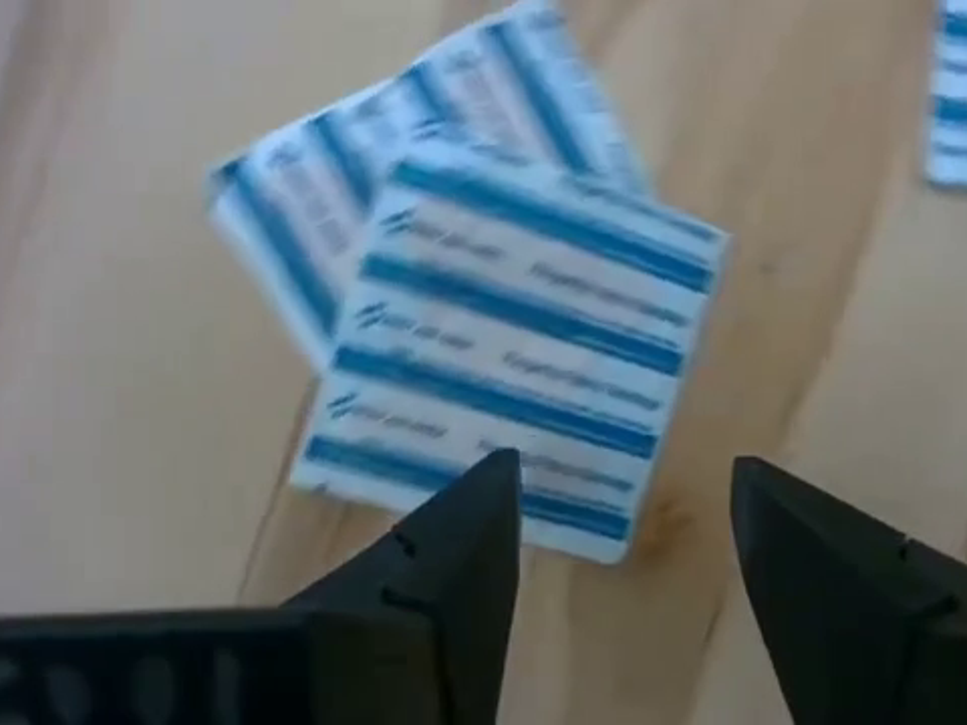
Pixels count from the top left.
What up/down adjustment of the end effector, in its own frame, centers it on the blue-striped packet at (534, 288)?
You need 2.9 cm up.
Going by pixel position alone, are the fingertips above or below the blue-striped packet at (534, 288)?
In the frame, the fingertips are below the blue-striped packet at (534, 288).
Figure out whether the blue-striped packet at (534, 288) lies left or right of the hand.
Should be left.
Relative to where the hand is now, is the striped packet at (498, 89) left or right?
I'd say left.
